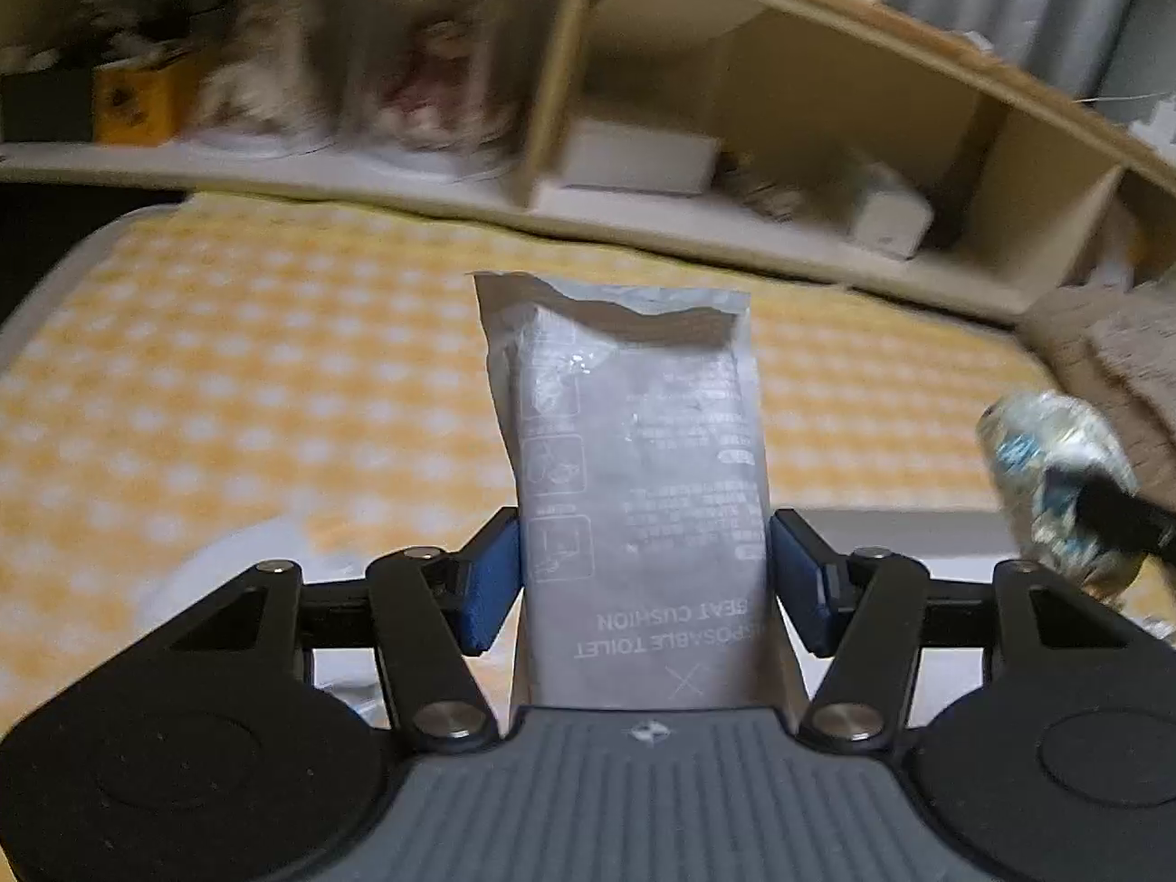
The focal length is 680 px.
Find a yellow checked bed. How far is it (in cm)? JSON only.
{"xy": [243, 394], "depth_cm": 38.6}
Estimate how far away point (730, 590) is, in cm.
12.6
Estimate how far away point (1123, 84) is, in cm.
98.8
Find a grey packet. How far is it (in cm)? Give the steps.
Position in the image: (637, 475)
Endpoints: (517, 499), (766, 475)
Apparent size = √((766 − 517)² + (499 − 475)²) = 250 px
Physical size ≈ 5.1 cm
Distance from the camera = focal length × physical size ÷ apparent size = 680 × 5.1 ÷ 250 = 13.9 cm
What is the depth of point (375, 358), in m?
0.453
